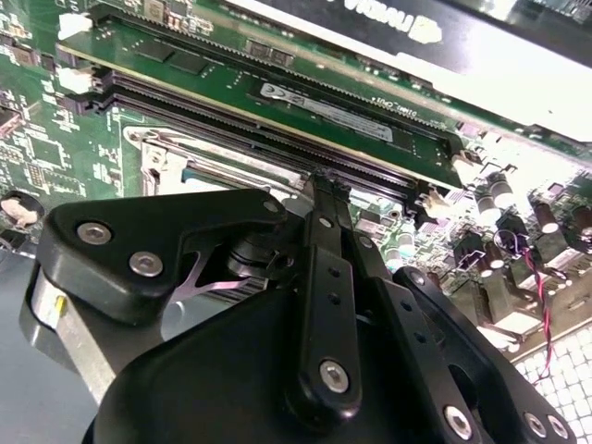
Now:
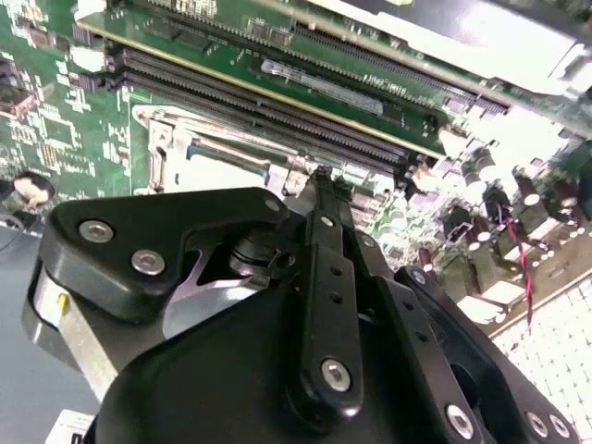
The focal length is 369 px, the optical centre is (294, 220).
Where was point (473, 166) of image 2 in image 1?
[486, 191]
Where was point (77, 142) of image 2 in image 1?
[66, 163]
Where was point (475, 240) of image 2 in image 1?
[488, 267]
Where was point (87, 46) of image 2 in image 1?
[72, 68]
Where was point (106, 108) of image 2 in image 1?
[96, 128]
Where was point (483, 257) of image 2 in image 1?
[495, 282]
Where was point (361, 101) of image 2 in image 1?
[368, 127]
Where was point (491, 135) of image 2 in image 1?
[507, 160]
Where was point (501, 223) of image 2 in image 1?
[517, 252]
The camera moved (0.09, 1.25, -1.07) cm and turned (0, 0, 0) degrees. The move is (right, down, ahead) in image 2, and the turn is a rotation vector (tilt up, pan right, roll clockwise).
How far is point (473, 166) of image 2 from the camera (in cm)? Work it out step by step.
Match in image 1: (486, 191)
Lens distortion: small
Corrected for the turn = (486, 191) rotated by (0, 0, 0) degrees = (486, 191)
Disparity in y = 191 - 166 = 25 px
Pixels from centre = 191 - 220 = -29 px
Depth = (focal length * move down - pixels from centre * move ahead) / disparity = (369 * 1.25 - (-29) * (-1.07)) / 25 = (461.25 - 31.03) / 25 = 430.22 / 25 = 17.2 cm
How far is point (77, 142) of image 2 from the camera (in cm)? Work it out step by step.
Match in image 1: (66, 163)
Lens distortion: small
Corrected for the turn = (66, 163) rotated by (0, 0, 0) degrees = (66, 163)
Disparity in y = 163 - 142 = 21 px
Pixels from centre = 163 - 220 = -57 px
Depth = (focal length * move down - pixels from centre * move ahead) / disparity = (369 * 1.25 - (-57) * (-1.07)) / 21 = (461.25 - 60.99) / 21 = 400.26 / 21 = 19.1 cm
